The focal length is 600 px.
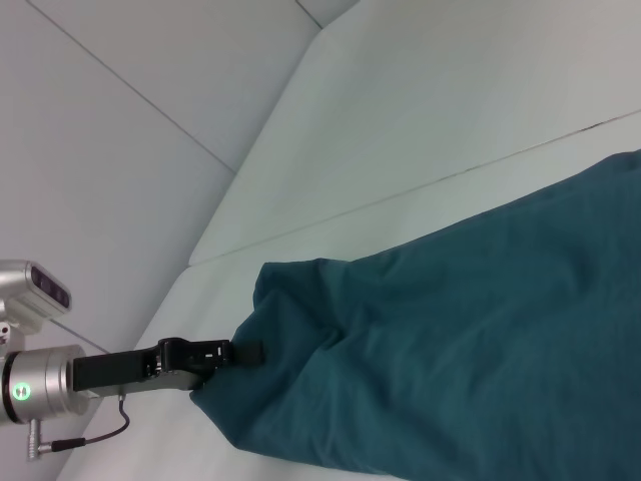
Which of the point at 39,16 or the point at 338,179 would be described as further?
the point at 39,16

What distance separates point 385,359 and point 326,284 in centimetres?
10.3

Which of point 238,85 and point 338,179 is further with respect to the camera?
point 238,85

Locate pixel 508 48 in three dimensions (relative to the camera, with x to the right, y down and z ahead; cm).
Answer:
(18.3, -19.5, 61.6)

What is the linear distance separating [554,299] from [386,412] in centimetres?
13.9

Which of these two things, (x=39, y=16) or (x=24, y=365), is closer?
(x=24, y=365)

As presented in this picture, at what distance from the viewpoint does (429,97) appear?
2.254 ft

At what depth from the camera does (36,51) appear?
0.905 m

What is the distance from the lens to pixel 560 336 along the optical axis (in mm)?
354

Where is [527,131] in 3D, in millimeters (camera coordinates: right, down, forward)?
(166, -91, 504)

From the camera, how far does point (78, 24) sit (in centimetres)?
94.3

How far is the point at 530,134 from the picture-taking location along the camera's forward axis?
0.497 meters

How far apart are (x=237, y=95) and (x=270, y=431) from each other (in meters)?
0.759

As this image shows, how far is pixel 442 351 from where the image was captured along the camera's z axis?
419 mm

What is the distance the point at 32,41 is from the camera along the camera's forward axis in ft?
2.957

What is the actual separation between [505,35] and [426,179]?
0.625 feet

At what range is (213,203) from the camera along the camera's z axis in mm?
1078

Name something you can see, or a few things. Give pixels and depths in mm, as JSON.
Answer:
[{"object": "shirt", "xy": [482, 332], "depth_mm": 401}]
